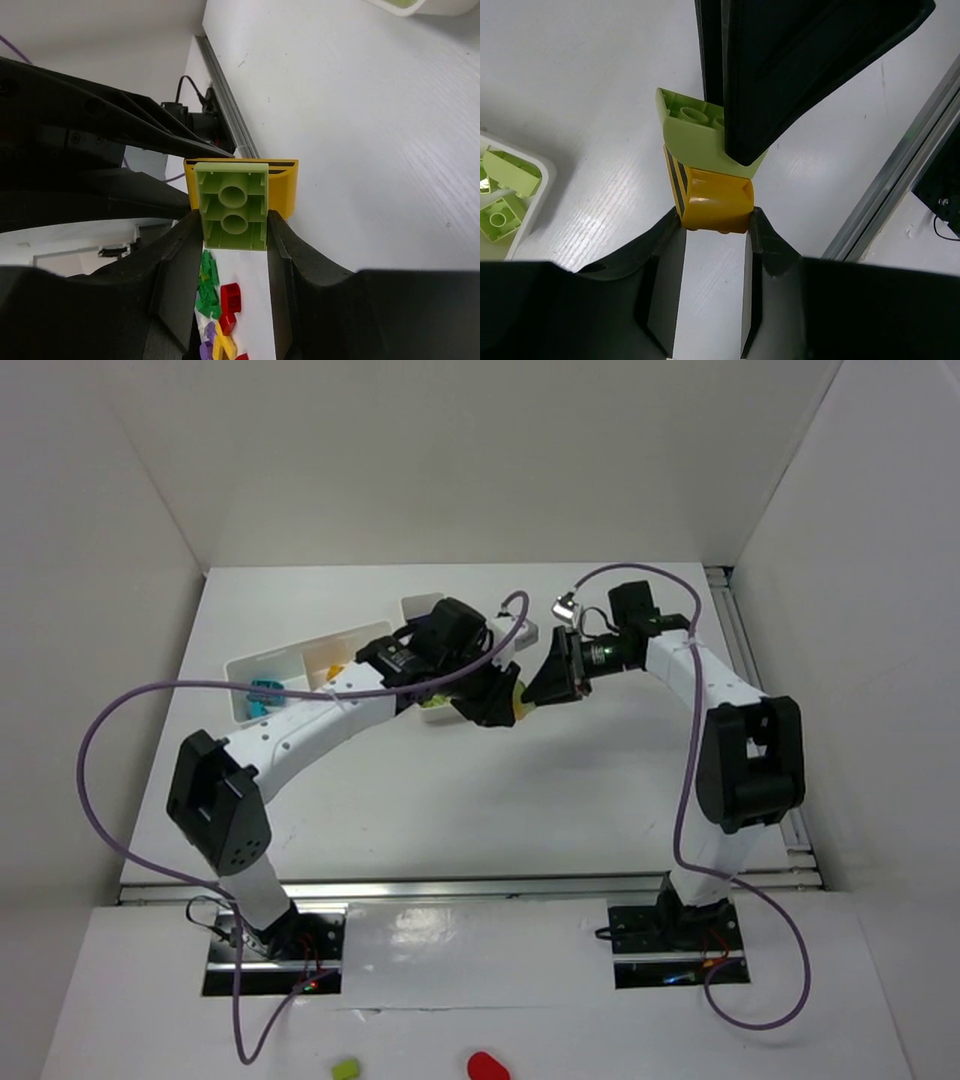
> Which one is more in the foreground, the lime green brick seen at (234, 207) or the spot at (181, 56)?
lime green brick seen at (234, 207)
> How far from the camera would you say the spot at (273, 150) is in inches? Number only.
18.0
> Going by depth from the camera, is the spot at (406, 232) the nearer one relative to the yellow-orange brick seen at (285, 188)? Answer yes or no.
no
